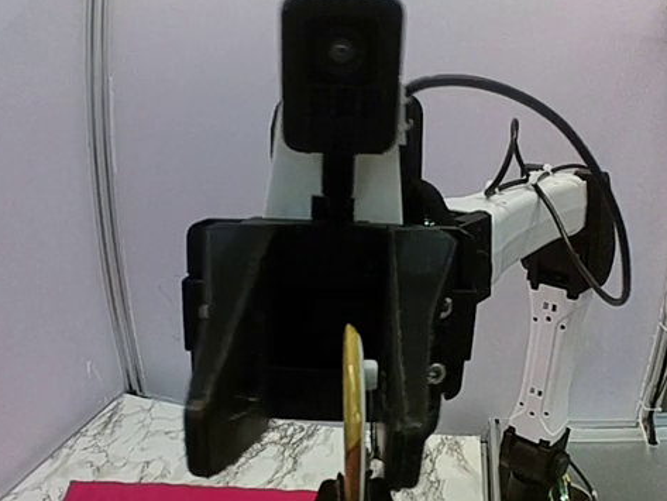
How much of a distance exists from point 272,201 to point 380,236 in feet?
0.143

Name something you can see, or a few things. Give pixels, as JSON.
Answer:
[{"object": "gold round brooch", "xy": [354, 391]}]

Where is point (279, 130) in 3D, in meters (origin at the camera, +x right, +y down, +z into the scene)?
(-0.018, -0.040, 0.156)

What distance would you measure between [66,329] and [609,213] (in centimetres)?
85.6

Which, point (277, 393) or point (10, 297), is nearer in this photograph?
point (277, 393)

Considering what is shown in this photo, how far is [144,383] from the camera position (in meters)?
0.958

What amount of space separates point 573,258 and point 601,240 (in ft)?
0.118

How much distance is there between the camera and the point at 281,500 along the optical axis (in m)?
0.608

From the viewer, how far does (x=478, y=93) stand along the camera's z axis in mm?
646

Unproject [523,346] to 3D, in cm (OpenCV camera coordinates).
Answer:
(31.7, 16.0, 73.9)

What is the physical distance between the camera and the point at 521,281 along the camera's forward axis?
0.712m

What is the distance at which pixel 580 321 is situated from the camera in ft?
1.523

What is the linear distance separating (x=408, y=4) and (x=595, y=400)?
0.715 meters

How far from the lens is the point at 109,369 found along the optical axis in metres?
0.882

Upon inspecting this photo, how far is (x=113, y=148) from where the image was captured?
0.835 m

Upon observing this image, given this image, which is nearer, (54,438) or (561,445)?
(561,445)

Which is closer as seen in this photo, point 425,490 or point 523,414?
point 523,414

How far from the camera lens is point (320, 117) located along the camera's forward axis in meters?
0.138
